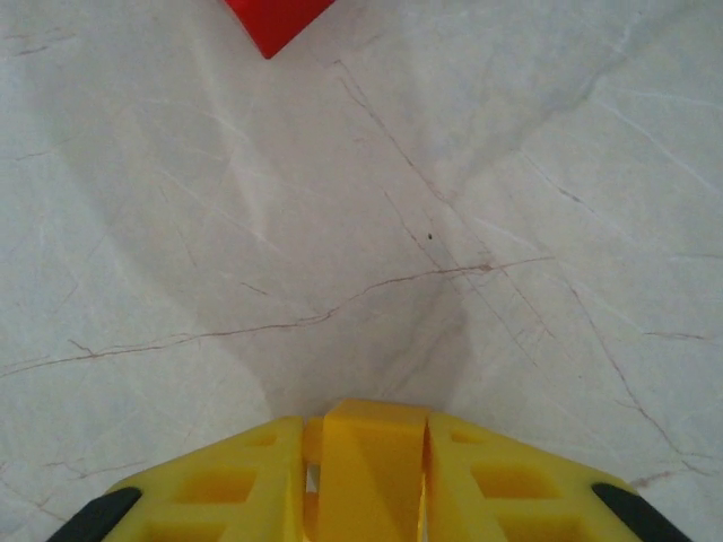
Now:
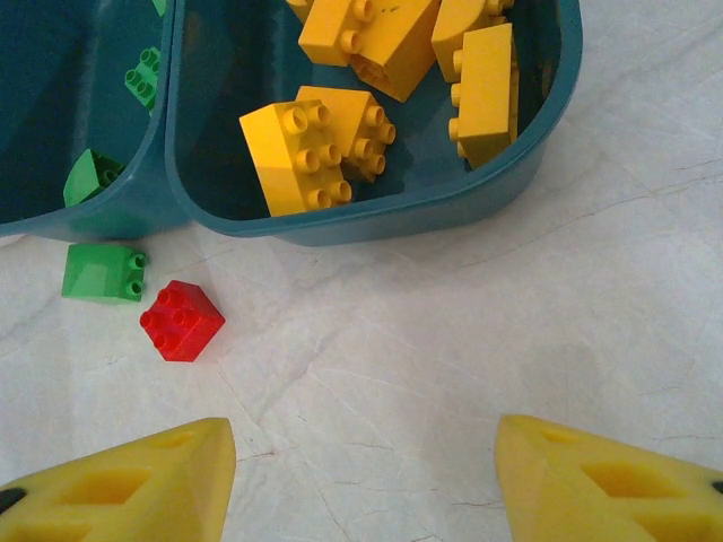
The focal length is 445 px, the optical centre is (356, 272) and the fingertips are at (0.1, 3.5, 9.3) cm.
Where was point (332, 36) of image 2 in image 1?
out of view
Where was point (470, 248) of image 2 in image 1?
out of view
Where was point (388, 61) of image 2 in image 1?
out of view
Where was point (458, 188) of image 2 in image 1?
out of view
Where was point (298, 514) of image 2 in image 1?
[548, 395]
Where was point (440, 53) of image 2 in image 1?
out of view
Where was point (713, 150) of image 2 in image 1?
out of view
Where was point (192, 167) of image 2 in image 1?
out of view
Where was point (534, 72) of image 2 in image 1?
out of view
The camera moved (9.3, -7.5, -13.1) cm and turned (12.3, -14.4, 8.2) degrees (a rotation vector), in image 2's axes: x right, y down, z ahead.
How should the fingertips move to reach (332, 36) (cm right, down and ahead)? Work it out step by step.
Same point in image 1: out of view, so can't triangulate
Estimated depth ≈ 19.0 cm
Right of the camera = (x − centre x) × depth / focal length = (332 − 356) × 19.0 / 445 = -1.0 cm
Down from the camera = (y − centre y) × depth / focal length = (36 − 272) × 19.0 / 445 = -10.1 cm
Offset = (right, down, depth) − fingertips = (-1.0, -10.1, 19.0) − (0.1, 3.5, 9.3) = (-1.1, -13.6, 9.7) cm
Would the fingertips close on that exact spot? no
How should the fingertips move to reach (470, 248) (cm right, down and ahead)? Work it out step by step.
Same point in image 1: out of view, so can't triangulate
Estimated depth ≈ 19.8 cm
Right of the camera = (x − centre x) × depth / focal length = (470 − 356) × 19.8 / 445 = 5.1 cm
Down from the camera = (y − centre y) × depth / focal length = (248 − 272) × 19.8 / 445 = -1.1 cm
Offset = (right, down, depth) − fingertips = (5.1, -1.1, 19.8) − (0.1, 3.5, 9.3) = (5.0, -4.6, 10.5) cm
Would the fingertips close on that exact spot? no
